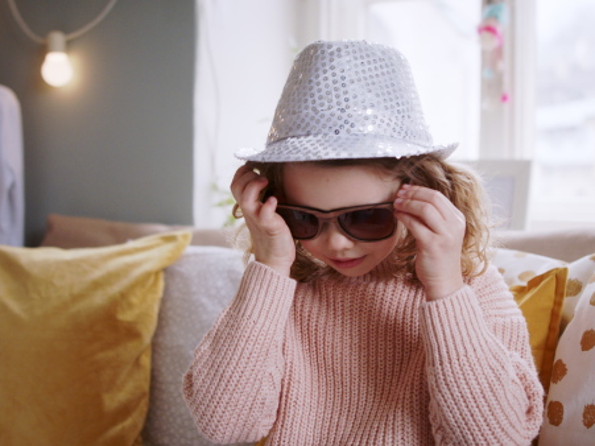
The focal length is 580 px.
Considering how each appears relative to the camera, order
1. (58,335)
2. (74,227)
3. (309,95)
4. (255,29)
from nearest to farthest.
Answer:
(309,95) → (58,335) → (74,227) → (255,29)

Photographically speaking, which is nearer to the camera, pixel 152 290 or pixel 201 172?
pixel 152 290

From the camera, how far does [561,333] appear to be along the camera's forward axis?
97 centimetres

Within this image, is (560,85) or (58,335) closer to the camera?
(58,335)

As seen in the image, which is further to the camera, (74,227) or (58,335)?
(74,227)

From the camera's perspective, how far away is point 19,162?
216cm

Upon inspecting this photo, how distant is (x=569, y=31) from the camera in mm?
2117

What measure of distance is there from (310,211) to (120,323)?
0.72 meters

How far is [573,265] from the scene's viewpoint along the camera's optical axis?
1037 millimetres

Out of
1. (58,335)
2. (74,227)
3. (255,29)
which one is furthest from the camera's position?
(255,29)

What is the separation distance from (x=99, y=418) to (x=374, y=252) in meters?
0.81

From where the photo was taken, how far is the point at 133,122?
218 cm

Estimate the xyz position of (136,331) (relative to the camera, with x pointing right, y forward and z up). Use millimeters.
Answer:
(-365, 1329, -247)

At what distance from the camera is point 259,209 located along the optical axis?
859 mm

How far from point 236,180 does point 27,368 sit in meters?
0.77

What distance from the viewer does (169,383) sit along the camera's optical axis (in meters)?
1.33

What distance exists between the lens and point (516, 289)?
3.38 feet

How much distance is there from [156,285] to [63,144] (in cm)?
116

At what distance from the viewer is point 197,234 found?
1.75 metres

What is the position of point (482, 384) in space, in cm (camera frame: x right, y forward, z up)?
(24, 74, -21)

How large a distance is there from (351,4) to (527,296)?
72.2 inches

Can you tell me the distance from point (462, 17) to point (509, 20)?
0.24 m

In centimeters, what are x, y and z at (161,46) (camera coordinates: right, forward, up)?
(-49, 211, 63)
